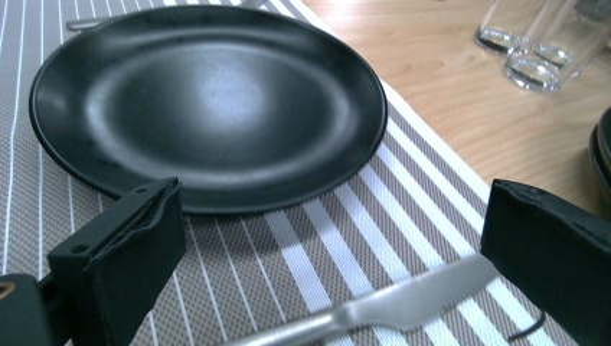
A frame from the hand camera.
Query: The surface at <324, 97> and the surface at <196, 286>: which of them is farther from the lens?
Result: the surface at <324, 97>
Query: The surface at <268, 254> and the surface at <120, 61>: which of them is farther from the lens?
Result: the surface at <120, 61>
Query: The surface at <348, 130> and the surface at <219, 227>: which of them is farther from the lens?
Result: the surface at <348, 130>
Query: How far from the camera would you say the surface at <26, 193> is?
Result: 0.16m
